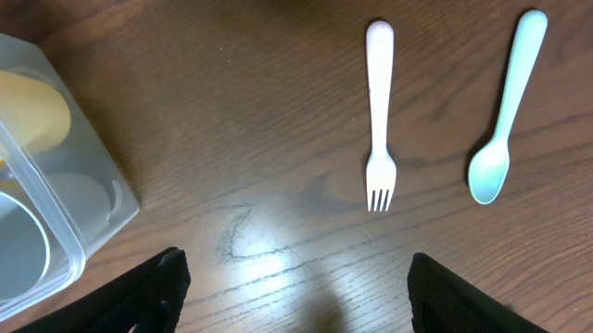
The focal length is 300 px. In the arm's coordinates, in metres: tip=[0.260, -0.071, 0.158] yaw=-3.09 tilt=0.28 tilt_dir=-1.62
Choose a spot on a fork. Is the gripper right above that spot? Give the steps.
Fork: at (382, 171)
Spot straight below the gripper: (289, 175)
Error right in the picture: about 0.079 m
Error up in the picture: about 0.006 m
Picture right, in the arm's axes = (cos(yaw), sin(yaw)) = (cos(-3.09), sin(-3.09)) = (-0.999, -0.052)
Picture up, in the arm's axes = (-sin(yaw), cos(yaw)) = (0.052, -0.999)
Move = error right * picture right + error up * picture up = 0.079 * (-0.999, -0.052) + 0.006 * (0.052, -0.999) = (-0.079, -0.010) m
New position = tip + move = (0.260, -0.071) + (-0.079, -0.010) = (0.181, -0.081) m
Length of the move = sqrt((-0.079)^2 + (-0.010)^2) = 0.080 m
Lined up (within 0.02 m)? 0.080 >= 0.02, so no
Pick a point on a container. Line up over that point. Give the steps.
Container: at (69, 203)
Spot straight below the gripper: (289, 175)
Error right in the picture: about -0.137 m
Error up in the picture: about -0.004 m
Picture right, in the arm's axes = (cos(yaw), sin(yaw)) = (cos(-3.09), sin(-3.09)) = (-0.999, -0.052)
Picture up, in the arm's axes = (-sin(yaw), cos(yaw)) = (0.052, -0.999)
Move = error right * picture right + error up * picture up = -0.137 * (-0.999, -0.052) + (-0.004) * (0.052, -0.999) = (0.137, 0.011) m
New position = tip + move = (0.260, -0.071) + (0.137, 0.011) = (0.397, -0.060) m
Length of the move = sqrt(0.137^2 + 0.011^2) = 0.137 m
Lined up to begin with (within 0.02 m)? 0.137 >= 0.02, so no
